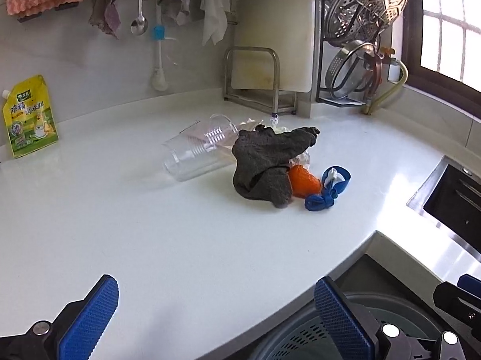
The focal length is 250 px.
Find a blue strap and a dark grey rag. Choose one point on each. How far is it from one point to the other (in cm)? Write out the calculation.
Blue strap: pixel (315, 202), depth ≈ 25.4 cm
Dark grey rag: pixel (264, 153), depth ≈ 27.3 cm
Offset across the image ≈ 7.8 cm
Depth offset = 27.3 - 25.4 = 1.9 cm
Distance = √(offset across the image² + depth offset²) = √(7.8² + 1.9²) = 8.0 cm
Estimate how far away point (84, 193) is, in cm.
29.1
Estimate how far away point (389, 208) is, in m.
0.26
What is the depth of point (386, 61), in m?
0.50
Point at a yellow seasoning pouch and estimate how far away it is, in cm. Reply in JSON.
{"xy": [31, 126], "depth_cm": 42.3}
